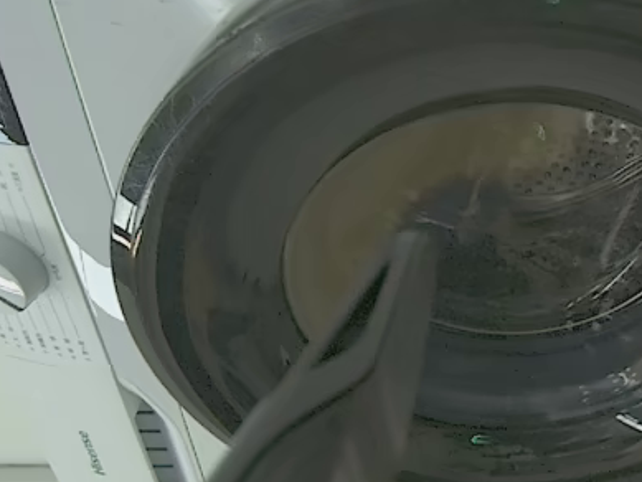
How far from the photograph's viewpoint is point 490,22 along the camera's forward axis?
14.64 inches

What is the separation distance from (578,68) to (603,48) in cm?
1.8

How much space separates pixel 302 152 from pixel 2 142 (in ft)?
0.62

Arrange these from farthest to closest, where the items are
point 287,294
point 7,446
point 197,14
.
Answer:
point 7,446 → point 287,294 → point 197,14

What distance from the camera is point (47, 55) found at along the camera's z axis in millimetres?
488

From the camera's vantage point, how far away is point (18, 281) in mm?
600

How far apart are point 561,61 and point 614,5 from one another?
4.2 centimetres

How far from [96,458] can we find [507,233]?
1.252 feet

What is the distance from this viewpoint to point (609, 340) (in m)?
0.62

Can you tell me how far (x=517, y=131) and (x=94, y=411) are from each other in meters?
0.39

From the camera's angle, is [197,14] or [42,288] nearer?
[197,14]

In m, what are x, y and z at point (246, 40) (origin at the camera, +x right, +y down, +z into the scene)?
(-0.033, -0.093, 0.402)

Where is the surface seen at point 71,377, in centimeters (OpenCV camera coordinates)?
(-17.2, 9.8, 67.5)

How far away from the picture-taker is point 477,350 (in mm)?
640

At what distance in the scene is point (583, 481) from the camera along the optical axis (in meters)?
0.62

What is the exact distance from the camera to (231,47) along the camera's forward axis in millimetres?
407

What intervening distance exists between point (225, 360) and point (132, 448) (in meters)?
0.18

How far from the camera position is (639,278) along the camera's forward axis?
22.99 inches

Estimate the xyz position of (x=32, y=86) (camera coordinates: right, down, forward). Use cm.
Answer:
(-15.1, -8.5, 50.5)

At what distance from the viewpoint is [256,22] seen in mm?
400

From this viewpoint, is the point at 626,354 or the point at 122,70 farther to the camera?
the point at 626,354

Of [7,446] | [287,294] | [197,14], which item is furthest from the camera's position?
[7,446]
